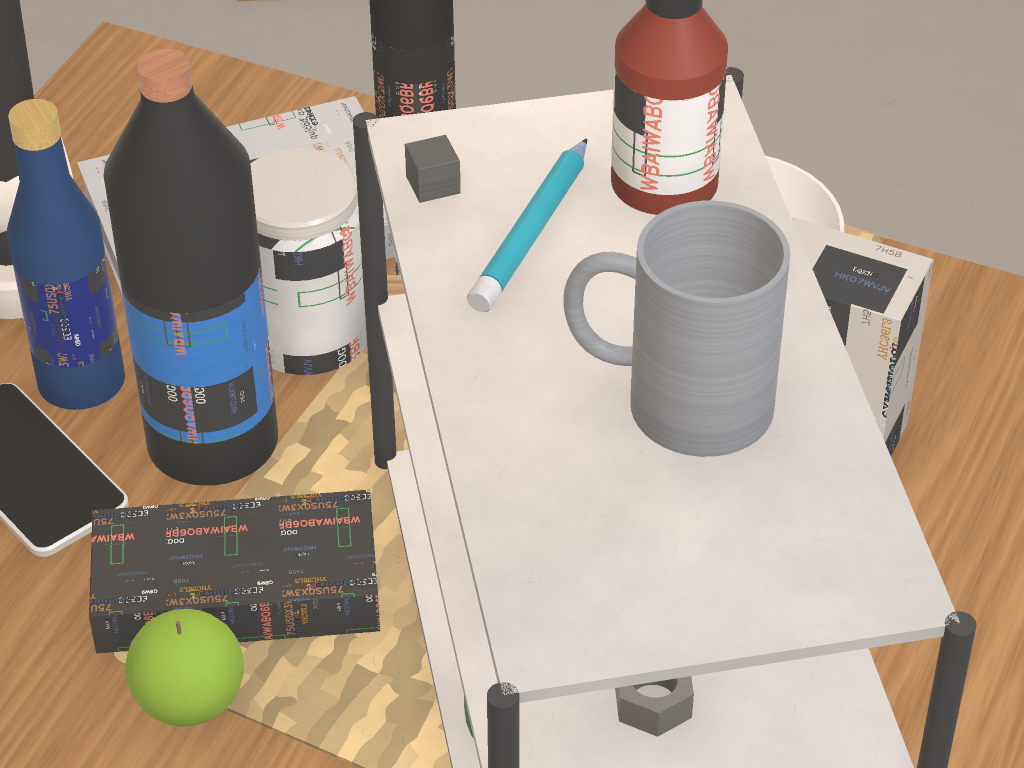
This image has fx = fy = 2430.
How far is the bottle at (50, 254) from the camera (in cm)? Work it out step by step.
Actual size ≈ 5.9 cm
Endpoints: (12, 261), (103, 246)
Size in pixels = √((103 − 12)² + (261 − 246)²) = 92 px
Depth = focal length × actual size / size in pixels = 2430 × 5.9 / 92 = 155.8 cm
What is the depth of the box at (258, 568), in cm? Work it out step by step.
Actual size ≈ 17.4 cm
Endpoints: (90, 582), (374, 560)
Size in pixels = √((374 − 90)² + (582 − 560)²) = 285 px
Depth = focal length × actual size / size in pixels = 2430 × 17.4 / 285 = 148.4 cm
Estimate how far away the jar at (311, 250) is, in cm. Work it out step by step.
Actual size ≈ 15.4 cm
Endpoints: (301, 148), (324, 372)
Size in pixels = √((324 − 301)² + (372 − 148)²) = 225 px
Depth = focal length × actual size / size in pixels = 2430 × 15.4 / 225 = 166.3 cm
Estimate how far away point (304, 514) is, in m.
1.524
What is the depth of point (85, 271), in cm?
156.8
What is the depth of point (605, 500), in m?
1.193
